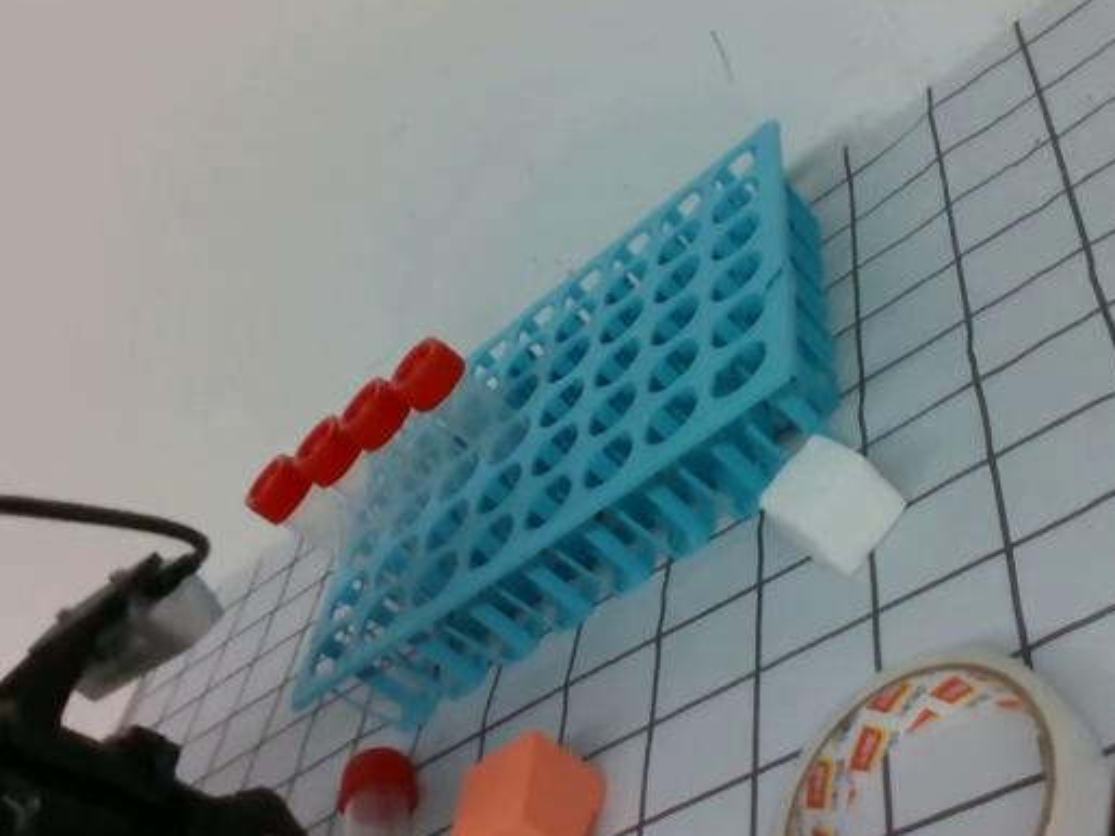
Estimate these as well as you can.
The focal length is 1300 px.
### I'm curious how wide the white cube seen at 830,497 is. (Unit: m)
0.037

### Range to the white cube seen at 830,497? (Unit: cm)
40.1

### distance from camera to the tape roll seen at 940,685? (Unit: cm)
33.9

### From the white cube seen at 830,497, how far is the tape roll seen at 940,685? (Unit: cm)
7.9

